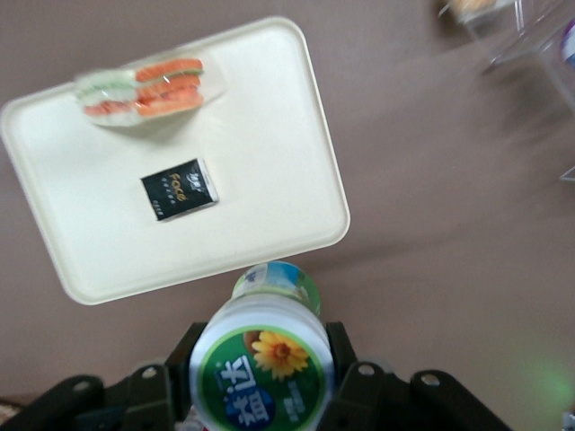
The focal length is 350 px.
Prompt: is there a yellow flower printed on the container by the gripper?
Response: Yes, there is.

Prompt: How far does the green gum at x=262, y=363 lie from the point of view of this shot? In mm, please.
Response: From where the picture was taken, the green gum at x=262, y=363 is about 121 mm away.

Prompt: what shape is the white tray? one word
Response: Rectangular

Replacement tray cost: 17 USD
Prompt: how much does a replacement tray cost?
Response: A replacement tray costs 17 USD.

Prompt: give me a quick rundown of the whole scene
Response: A white tray sits on a brownish surface, holding a clear-wrapped item with orange and green layers and a small dark packet. At the bottom, a white container with a green label sits between black gripper fingers. Some clear plastic items are partly visible at the upper right.

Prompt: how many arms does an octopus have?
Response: An octopus has eight arms.

